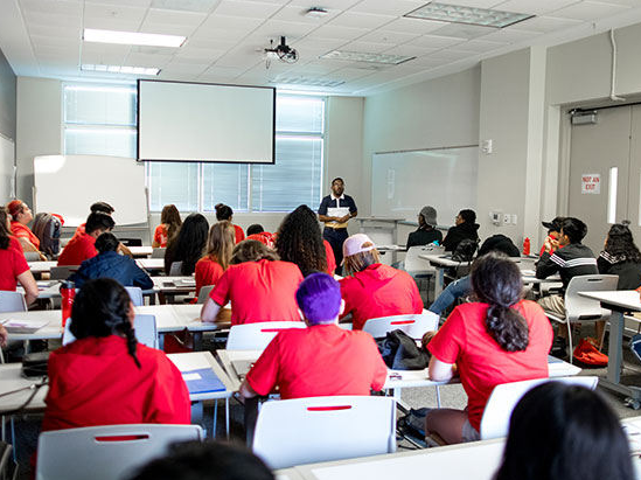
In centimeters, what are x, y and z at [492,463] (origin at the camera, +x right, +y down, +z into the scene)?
(51, 66, 189)

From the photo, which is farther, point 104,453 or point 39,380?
point 39,380

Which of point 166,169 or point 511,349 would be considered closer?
point 511,349

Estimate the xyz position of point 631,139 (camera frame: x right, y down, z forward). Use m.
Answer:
(3.20, -1.04, 6.52)

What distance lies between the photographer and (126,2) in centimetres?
568

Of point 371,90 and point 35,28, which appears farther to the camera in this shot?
point 371,90

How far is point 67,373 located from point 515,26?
19.2 ft

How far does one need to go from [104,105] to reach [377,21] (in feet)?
18.6

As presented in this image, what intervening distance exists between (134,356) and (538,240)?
6293 millimetres

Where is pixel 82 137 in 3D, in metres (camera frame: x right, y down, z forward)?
(-3.92, -1.69, 9.99)

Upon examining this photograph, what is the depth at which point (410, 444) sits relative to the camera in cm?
354

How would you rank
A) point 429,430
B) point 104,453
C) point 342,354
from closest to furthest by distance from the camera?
point 104,453, point 342,354, point 429,430

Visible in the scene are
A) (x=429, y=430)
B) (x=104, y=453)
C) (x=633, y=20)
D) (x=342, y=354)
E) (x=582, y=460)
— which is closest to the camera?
(x=582, y=460)

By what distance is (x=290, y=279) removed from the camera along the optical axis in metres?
3.59

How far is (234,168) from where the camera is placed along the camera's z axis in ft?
36.0

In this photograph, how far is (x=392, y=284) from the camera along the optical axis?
3.68 m

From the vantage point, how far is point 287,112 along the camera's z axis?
11176 millimetres

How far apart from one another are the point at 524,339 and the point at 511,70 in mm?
5685

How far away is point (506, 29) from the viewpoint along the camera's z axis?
649cm

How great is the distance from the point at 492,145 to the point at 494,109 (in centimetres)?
45

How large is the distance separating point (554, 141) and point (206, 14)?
4.16 metres

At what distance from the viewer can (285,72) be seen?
9.20 meters

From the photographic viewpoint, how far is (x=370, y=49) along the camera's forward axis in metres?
7.53
